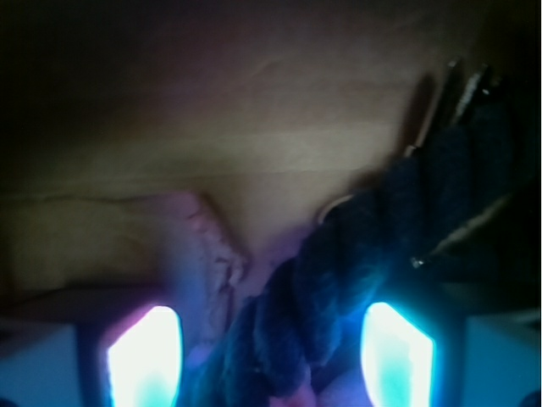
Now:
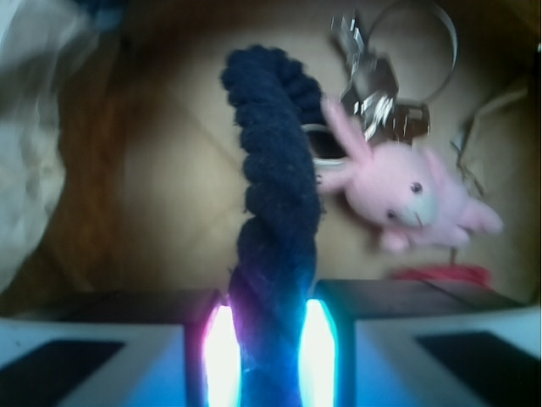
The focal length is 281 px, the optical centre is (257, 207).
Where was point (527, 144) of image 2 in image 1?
out of view
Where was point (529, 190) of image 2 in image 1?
out of view
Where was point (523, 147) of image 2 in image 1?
out of view
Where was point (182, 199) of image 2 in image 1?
out of view
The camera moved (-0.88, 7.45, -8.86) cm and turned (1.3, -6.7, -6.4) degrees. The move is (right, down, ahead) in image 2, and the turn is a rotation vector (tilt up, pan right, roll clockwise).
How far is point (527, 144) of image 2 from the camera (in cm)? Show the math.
Same point in image 1: out of view, so can't triangulate
Depth by eye ≈ 13.9 cm
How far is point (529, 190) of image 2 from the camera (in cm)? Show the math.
Same point in image 1: out of view, so can't triangulate
Depth by eye ≈ 14.0 cm
